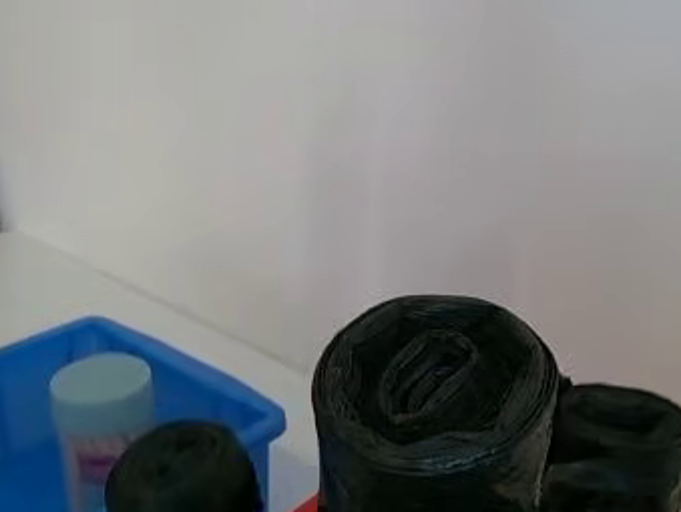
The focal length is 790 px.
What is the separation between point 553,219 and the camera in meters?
0.411

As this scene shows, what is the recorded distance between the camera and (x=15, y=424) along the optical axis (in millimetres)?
483

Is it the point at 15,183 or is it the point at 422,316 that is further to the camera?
the point at 15,183

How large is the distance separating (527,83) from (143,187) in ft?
1.217

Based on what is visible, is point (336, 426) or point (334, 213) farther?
point (334, 213)

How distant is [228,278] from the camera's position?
62.3 cm

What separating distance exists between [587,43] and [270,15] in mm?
222

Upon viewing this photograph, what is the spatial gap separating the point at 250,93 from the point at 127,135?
0.159 meters

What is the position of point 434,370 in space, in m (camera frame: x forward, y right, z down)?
(0.133, 0.016, 0.019)

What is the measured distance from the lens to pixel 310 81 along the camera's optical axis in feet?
1.647

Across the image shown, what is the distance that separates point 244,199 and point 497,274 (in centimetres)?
21.4

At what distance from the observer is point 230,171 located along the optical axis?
58.2 centimetres

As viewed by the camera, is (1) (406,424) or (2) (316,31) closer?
(1) (406,424)

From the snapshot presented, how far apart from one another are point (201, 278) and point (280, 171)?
143 mm

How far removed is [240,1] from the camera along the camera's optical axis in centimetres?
52.4

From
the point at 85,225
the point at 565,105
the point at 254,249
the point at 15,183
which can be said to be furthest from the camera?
the point at 15,183

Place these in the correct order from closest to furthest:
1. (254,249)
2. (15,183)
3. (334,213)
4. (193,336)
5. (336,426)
1. (336,426)
2. (334,213)
3. (254,249)
4. (193,336)
5. (15,183)

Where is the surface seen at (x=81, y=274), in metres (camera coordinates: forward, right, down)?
(0.744, -0.234, 0.016)

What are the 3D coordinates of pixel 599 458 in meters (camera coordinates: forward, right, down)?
(0.233, 0.078, 0.061)

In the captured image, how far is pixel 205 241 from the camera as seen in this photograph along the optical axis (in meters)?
0.629

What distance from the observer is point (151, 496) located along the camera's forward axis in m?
0.217

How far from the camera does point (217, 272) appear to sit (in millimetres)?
628

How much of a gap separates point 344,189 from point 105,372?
0.598ft
